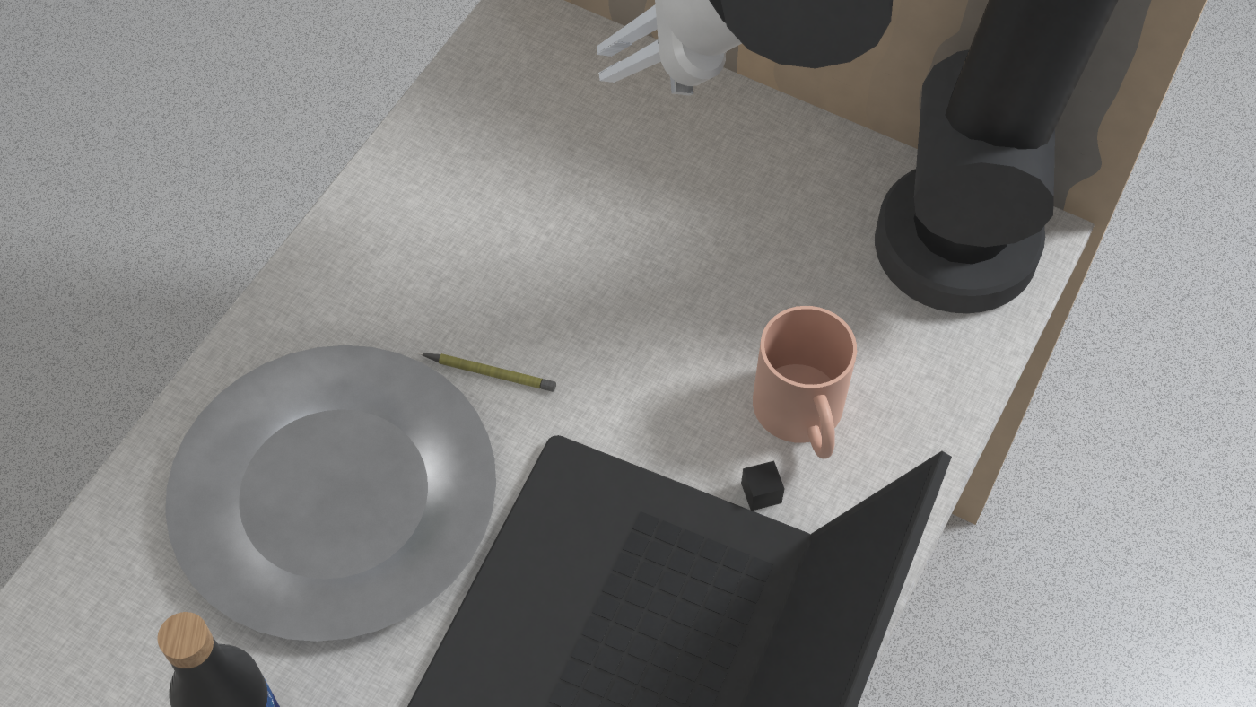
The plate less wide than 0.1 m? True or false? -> False.
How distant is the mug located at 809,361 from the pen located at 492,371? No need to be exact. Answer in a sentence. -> The mug located at 809,361 lies at a distance from the pen located at 492,371 of about 0.3 m.
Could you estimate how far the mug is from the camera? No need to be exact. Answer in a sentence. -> The range from the camera to the mug is 1.3 m.
